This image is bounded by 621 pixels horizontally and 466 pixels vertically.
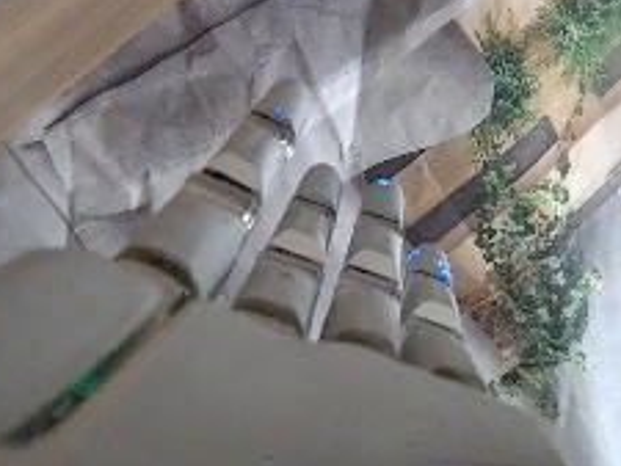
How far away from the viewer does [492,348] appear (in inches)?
25.95

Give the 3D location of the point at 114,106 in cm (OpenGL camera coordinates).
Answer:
(-16.2, 10.3, -56.4)

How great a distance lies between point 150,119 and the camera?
0.569m

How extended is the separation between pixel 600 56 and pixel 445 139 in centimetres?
20.3

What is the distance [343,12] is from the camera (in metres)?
0.609

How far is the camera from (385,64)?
0.615m

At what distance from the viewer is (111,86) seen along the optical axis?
0.564 meters

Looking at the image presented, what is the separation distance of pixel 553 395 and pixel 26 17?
57.4cm

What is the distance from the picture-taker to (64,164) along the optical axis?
563mm

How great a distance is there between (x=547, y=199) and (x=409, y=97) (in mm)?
176

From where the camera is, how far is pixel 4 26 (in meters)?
0.353

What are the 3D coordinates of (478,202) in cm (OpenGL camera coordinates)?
(17.8, 3.0, -62.0)

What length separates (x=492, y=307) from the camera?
2.105 ft

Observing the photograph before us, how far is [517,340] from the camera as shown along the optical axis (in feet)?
2.111

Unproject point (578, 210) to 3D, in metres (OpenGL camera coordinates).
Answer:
(0.293, 0.022, -0.631)
